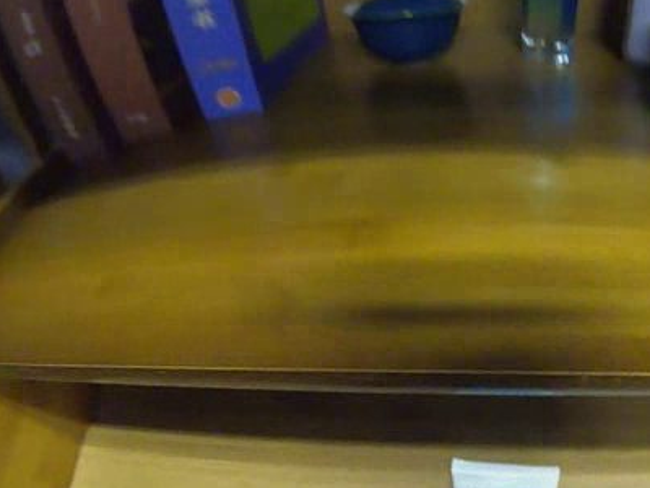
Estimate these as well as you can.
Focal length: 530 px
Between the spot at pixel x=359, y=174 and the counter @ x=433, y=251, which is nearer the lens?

the counter @ x=433, y=251

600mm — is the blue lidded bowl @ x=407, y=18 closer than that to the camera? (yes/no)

yes

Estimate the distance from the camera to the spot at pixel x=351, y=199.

around 202mm

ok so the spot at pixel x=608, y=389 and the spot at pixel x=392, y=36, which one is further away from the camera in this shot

the spot at pixel x=392, y=36

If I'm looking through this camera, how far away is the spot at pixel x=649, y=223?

around 158mm

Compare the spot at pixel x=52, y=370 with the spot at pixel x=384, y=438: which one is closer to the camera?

the spot at pixel x=52, y=370

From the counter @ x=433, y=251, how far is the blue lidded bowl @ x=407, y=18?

around 235mm

